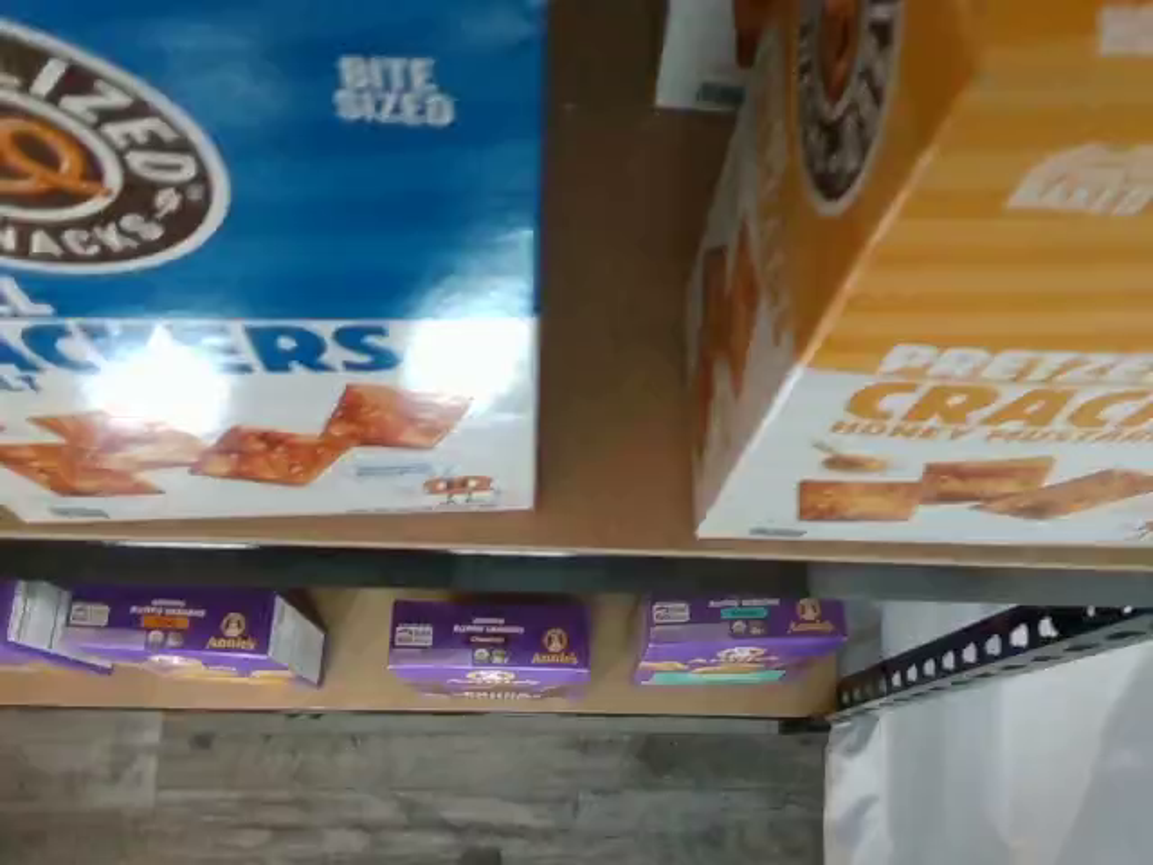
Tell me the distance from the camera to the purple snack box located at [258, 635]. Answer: 746 mm
